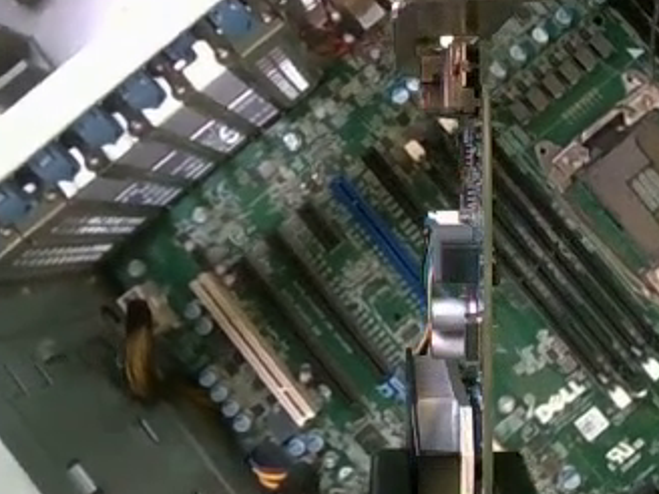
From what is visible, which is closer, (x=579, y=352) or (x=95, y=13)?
(x=579, y=352)

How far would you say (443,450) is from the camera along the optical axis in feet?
0.41

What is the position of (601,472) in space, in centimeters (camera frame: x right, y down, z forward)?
(12.8, 10.5, 37.2)

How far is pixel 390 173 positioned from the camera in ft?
1.24

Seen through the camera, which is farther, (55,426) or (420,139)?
(420,139)

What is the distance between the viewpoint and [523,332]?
0.38 metres

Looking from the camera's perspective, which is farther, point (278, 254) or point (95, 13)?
point (95, 13)

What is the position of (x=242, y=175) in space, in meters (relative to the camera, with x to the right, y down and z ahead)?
(-0.043, -0.036, 0.398)

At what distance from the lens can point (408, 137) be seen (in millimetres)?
386

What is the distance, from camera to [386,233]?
38.1cm

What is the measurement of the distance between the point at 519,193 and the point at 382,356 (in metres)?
0.10

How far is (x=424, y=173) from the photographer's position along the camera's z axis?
0.38m

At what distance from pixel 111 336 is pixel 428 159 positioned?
6.66 inches

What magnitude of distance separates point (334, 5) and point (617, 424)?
9.33 inches

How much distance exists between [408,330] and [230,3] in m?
0.18

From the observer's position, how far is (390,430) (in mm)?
387

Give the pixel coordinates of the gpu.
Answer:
(451, 284)

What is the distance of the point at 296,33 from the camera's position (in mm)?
324
